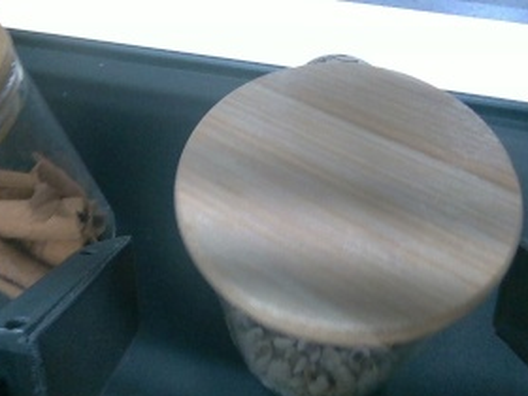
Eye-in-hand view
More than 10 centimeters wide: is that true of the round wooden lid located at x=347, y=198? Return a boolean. False
